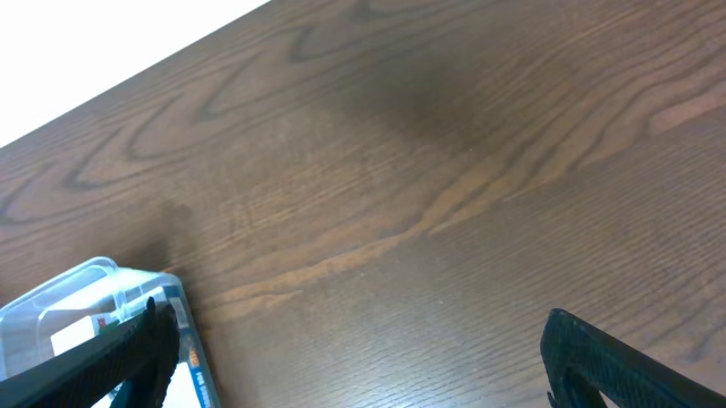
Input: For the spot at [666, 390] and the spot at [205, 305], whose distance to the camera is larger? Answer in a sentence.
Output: I'd go with the spot at [205, 305].
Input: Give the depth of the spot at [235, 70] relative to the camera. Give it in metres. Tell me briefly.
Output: Maybe 0.451 meters.
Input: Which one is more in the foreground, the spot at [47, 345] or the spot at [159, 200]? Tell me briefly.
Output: Closer: the spot at [47, 345]
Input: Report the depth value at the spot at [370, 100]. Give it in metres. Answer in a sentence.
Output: It's 0.404 meters away.
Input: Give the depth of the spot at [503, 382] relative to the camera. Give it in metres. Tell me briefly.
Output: About 0.322 meters.
